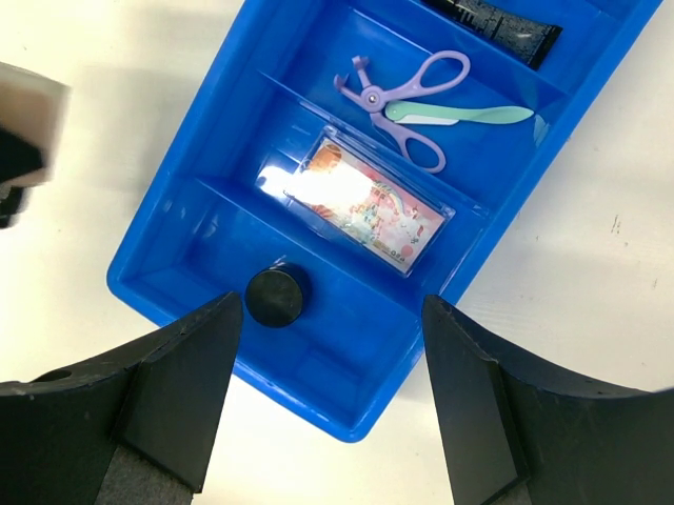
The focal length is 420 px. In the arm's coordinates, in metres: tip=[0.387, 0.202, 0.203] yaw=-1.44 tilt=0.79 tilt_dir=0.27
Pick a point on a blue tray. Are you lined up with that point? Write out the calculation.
Blue tray: at (206, 228)
Where the gripper would land if it went straight down: (370, 255)
Offset right in the image ≈ -0.134 m
Offset up in the image ≈ 0.019 m
Image right, in the arm's axes = (cos(yaw), sin(yaw)) = (cos(-1.44), sin(-1.44)) = (0.130, -0.991)
Image up, in the arm's axes = (-sin(yaw), cos(yaw)) = (0.991, 0.130)
Move = offset right · image right + offset up · image up = -0.134 · (0.130, -0.991) + 0.019 · (0.991, 0.130) = (0.001, 0.135) m
Target = tip + move = (0.387, 0.202) + (0.001, 0.135) = (0.388, 0.337) m
Length of the move = √(0.001² + 0.135²) = 0.135 m
Lined up (within 0.02 m)? 0.135 ≥ 0.02, so no
